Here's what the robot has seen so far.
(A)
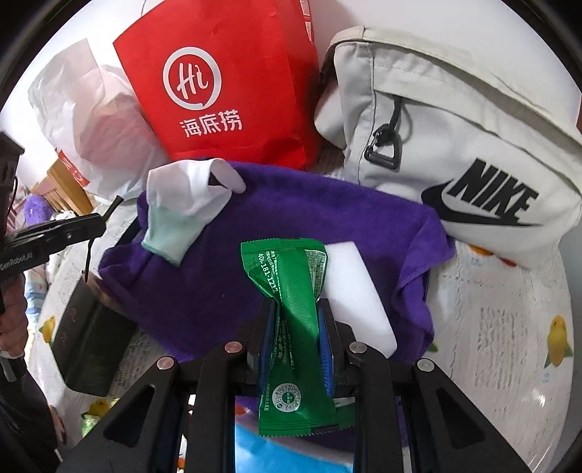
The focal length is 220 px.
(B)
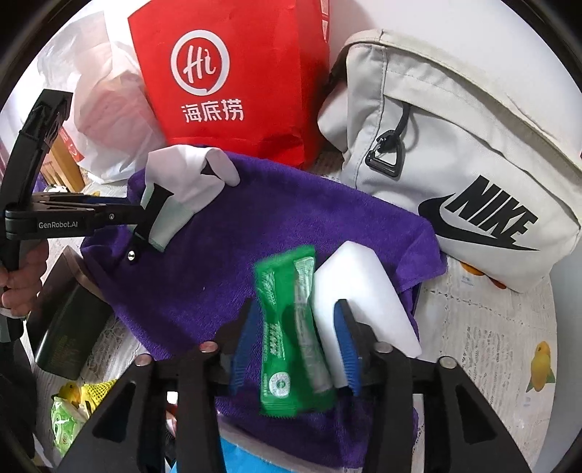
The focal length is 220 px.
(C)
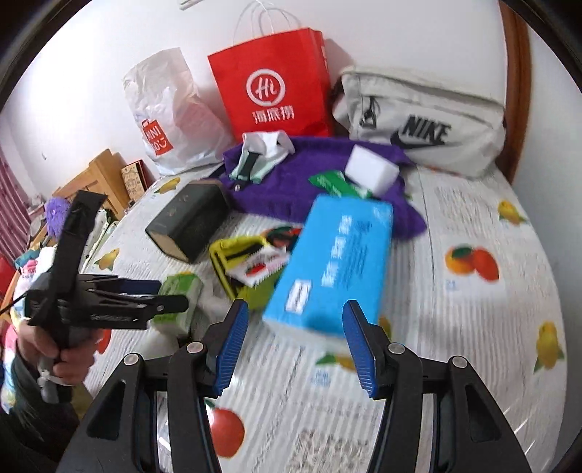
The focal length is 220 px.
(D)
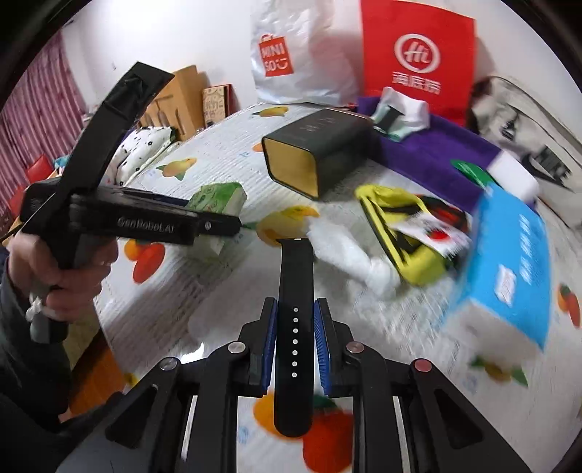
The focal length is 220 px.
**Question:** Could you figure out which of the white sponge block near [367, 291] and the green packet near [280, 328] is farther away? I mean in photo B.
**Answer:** The green packet

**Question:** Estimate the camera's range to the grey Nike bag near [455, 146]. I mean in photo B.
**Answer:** 12.5 cm

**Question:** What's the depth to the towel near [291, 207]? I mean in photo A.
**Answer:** 24.5 cm

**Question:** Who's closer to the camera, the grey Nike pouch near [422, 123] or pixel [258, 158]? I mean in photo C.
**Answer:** The grey Nike pouch near [422, 123]

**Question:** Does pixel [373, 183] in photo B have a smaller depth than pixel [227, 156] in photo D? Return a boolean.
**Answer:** True

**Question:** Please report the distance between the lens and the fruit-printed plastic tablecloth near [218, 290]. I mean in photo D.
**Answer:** 18.4 cm

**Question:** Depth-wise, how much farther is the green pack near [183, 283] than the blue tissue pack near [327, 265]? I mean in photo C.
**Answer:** 5.0 cm

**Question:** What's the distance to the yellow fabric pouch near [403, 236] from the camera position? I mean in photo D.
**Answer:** 17.0 cm

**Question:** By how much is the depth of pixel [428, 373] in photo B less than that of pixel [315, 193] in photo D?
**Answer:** 16.8 cm

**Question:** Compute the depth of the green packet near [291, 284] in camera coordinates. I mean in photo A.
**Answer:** 11.7 cm

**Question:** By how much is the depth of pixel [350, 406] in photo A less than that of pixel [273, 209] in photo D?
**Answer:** 15.8 cm

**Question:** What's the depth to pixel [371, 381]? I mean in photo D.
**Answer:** 5.9 cm

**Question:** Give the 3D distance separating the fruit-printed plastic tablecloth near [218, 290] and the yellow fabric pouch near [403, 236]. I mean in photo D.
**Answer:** 16.3 cm

